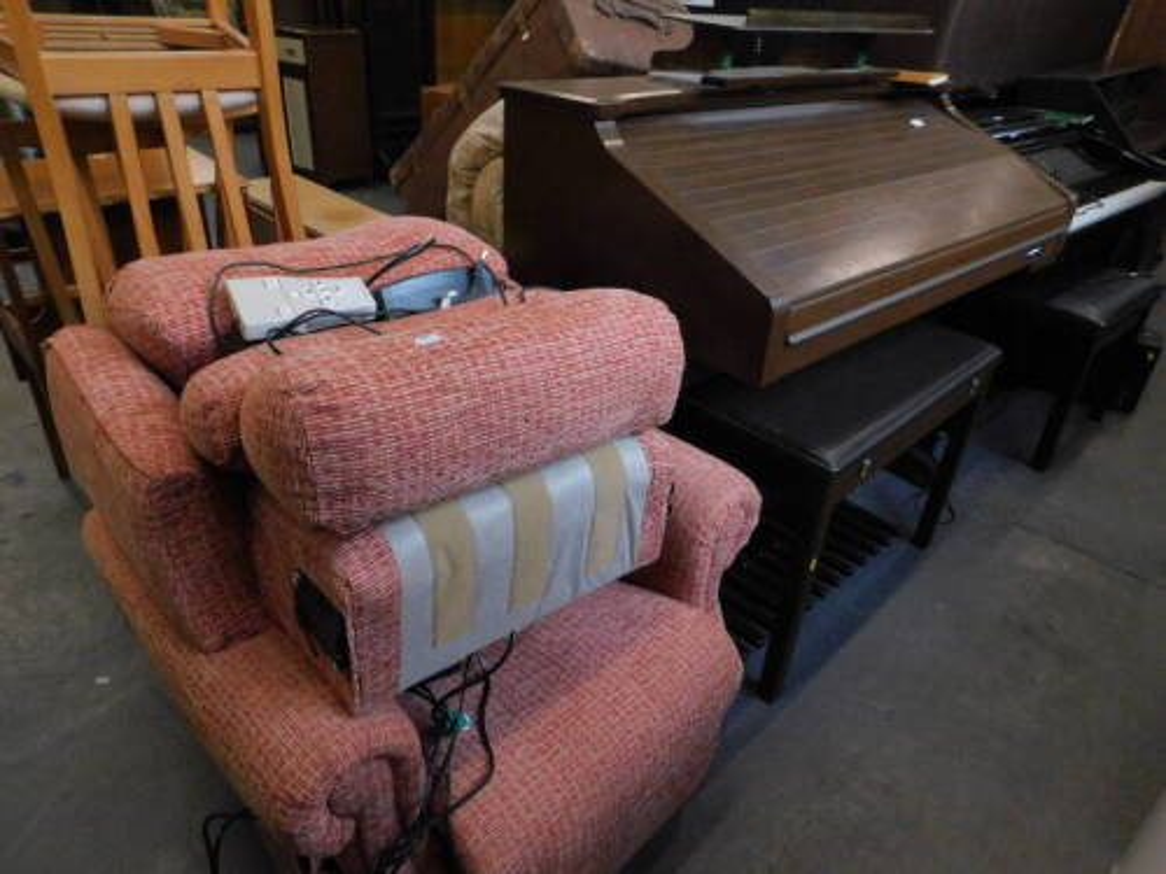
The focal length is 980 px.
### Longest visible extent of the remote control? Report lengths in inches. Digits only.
8

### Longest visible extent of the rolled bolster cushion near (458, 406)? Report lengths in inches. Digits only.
19

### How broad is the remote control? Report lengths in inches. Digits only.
3

